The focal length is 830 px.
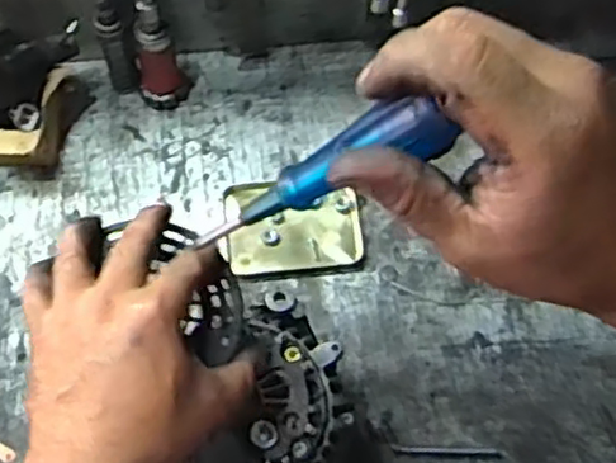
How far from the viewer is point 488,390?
74.7 centimetres

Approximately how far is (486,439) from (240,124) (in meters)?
0.39

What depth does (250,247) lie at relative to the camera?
79.1 cm

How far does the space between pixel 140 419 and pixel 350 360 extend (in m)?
0.36

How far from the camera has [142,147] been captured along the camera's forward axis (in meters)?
0.85

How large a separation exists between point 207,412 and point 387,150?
0.20 m

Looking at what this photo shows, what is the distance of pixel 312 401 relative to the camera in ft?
1.85

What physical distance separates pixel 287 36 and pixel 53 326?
540 millimetres

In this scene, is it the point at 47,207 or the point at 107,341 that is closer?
the point at 107,341

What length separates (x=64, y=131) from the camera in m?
0.85

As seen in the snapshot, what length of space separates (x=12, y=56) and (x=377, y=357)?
0.43 m

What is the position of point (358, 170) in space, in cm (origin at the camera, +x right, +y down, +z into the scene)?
(1.8, -2.3, 32.0)

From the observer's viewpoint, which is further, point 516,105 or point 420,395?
point 420,395

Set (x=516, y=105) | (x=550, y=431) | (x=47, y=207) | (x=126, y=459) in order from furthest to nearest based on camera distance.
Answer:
(x=47, y=207) > (x=550, y=431) > (x=126, y=459) > (x=516, y=105)

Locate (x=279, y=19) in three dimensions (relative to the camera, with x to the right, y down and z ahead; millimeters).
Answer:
(-30, -215, 859)

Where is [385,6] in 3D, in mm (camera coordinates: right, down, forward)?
(67, -197, 752)

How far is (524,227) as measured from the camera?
309 millimetres

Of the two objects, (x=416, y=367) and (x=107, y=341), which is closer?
(x=107, y=341)

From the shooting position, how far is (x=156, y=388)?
0.42 m

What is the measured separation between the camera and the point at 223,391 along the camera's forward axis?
1.503ft

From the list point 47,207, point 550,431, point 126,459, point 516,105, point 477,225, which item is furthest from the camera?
point 47,207

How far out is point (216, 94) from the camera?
34.56 inches

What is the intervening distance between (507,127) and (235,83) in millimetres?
624
